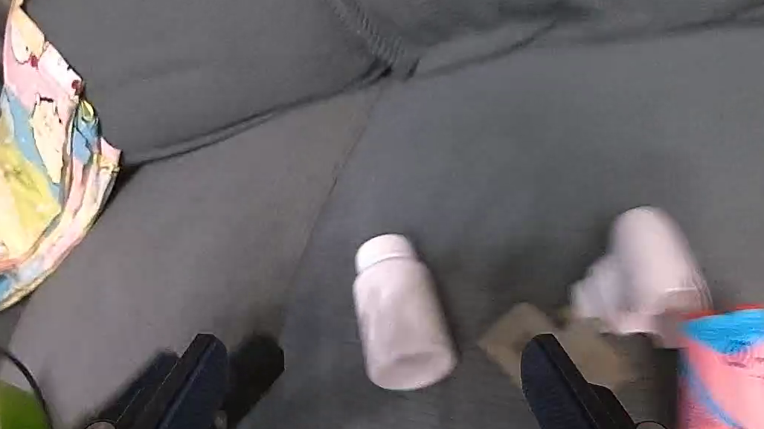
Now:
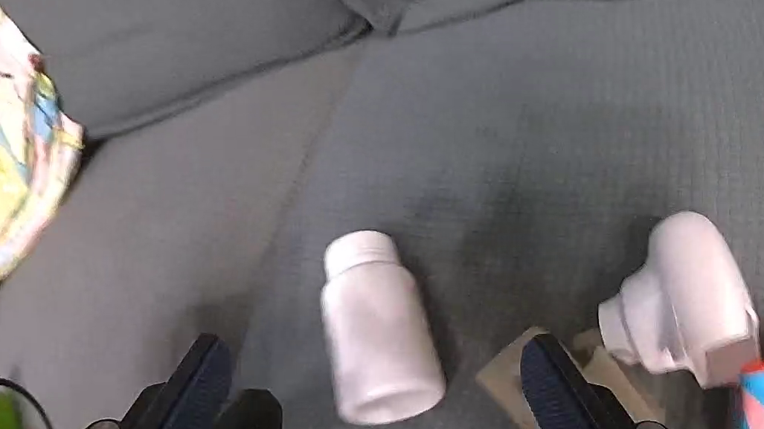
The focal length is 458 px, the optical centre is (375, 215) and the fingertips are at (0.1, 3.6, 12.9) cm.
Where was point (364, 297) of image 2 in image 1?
[388, 286]
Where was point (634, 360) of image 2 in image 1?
[607, 330]
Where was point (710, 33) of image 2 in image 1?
[680, 66]
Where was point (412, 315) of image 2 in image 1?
[428, 299]
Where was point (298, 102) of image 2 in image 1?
[327, 132]
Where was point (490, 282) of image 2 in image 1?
[491, 271]
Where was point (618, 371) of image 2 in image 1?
[595, 339]
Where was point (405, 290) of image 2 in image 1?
[422, 279]
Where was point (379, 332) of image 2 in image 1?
[400, 314]
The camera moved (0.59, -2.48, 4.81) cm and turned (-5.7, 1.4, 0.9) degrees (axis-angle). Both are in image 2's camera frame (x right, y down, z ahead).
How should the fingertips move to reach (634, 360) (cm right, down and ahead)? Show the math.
In image 1: (607, 330)
Lens distortion: too large to triangulate
Depth by eye ≈ 13.3 cm
Right of the camera ≈ 8.9 cm
Down from the camera ≈ 5.0 cm
From the fingertips = (right, down, depth) − fingertips = (8.9, 5.0, 13.3) − (0.1, 3.6, 12.9) = (8.8, 1.4, 0.4) cm
Would closing now pinch that exact spot? no
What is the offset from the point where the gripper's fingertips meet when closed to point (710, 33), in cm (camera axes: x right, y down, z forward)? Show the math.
In image 1: (680, 66)
Lens distortion: too large to triangulate
Depth by eye ≈ 18.9 cm
Right of the camera ≈ 18.7 cm
Down from the camera ≈ -10.2 cm
From the fingertips = (right, down, depth) − fingertips = (18.7, -10.2, 18.9) − (0.1, 3.6, 12.9) = (18.6, -13.8, 6.0) cm
Would closing now pinch that exact spot? no
